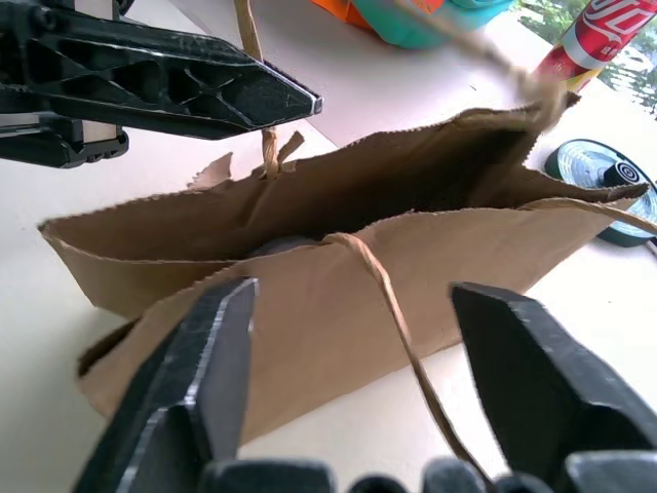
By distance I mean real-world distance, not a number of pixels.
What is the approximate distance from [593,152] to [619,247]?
97mm

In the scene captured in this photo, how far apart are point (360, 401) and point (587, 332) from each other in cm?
18.8

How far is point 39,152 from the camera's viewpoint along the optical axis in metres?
0.121

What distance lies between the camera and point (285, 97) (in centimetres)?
11.5

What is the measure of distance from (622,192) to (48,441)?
0.912 ft

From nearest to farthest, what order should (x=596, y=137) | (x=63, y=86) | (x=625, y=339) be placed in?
(x=63, y=86), (x=625, y=339), (x=596, y=137)

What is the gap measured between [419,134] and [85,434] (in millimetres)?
207

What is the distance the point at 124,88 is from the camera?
0.106m

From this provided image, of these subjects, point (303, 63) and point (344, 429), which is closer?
point (344, 429)

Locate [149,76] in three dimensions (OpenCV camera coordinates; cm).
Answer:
(-4.6, -4.5, 10.5)

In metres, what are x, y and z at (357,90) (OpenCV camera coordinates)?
(0.032, -0.147, 0.379)

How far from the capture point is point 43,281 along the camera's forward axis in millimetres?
226

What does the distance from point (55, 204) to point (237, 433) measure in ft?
0.784

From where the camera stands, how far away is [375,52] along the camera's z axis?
0.414 metres

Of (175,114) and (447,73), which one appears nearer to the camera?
(175,114)

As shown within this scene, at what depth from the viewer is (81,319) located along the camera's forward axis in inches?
8.70

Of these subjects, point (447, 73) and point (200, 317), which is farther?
point (447, 73)

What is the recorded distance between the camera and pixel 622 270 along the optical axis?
0.339 m

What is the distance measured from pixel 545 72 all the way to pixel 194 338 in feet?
1.765

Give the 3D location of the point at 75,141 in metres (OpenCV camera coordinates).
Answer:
(-0.076, -0.033, 0.123)

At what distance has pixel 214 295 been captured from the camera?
0.271 feet

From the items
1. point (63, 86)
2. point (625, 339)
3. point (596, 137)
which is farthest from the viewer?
point (596, 137)

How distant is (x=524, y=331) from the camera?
7.2cm
